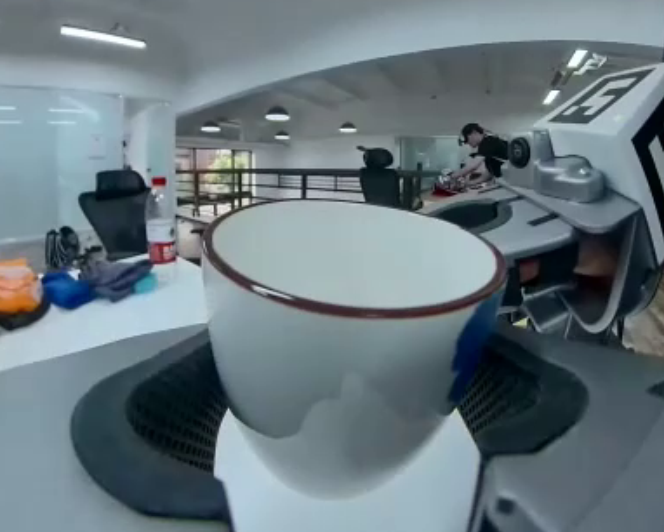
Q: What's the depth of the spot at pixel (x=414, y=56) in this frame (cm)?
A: 196.7
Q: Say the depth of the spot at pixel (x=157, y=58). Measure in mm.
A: 3455
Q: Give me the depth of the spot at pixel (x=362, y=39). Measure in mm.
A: 2103
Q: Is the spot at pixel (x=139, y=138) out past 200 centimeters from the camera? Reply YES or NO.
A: YES
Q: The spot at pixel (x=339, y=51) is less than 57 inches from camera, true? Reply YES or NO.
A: NO
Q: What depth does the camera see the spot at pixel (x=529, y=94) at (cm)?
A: 357.4
